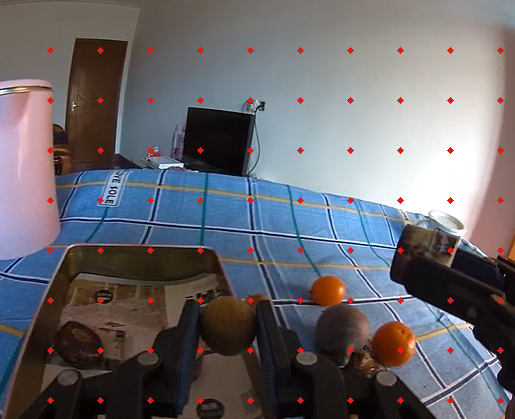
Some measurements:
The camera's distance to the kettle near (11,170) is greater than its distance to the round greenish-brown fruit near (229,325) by 101 millimetres.
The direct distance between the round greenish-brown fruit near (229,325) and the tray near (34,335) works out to 134 millimetres.
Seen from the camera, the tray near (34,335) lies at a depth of 110 millimetres.
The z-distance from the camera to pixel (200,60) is 2215 millimetres.
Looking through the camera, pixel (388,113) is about 1201 millimetres away.
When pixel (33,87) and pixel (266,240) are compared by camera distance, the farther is pixel (266,240).
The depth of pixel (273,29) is 1601 millimetres.
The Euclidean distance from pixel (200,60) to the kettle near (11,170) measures 2455 millimetres.
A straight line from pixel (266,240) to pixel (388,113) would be 1182 millimetres long.
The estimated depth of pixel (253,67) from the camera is 1785 millimetres.
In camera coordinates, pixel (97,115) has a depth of 3505 millimetres.
